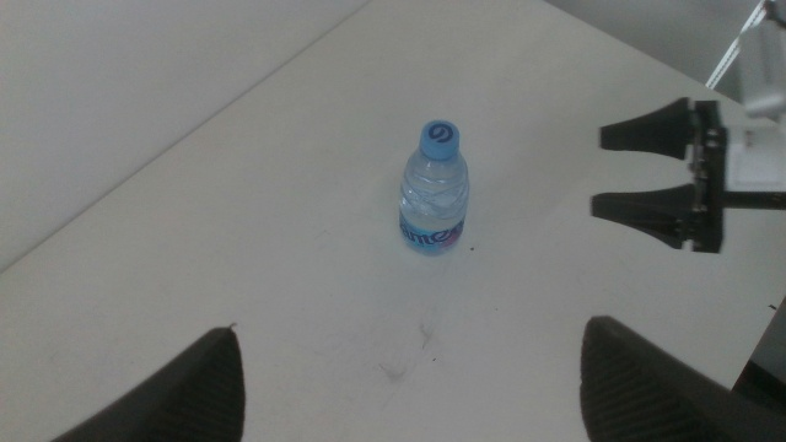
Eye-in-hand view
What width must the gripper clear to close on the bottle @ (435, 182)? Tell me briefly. 6.0 cm, roughly.
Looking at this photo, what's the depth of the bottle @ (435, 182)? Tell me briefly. About 46.6 cm.
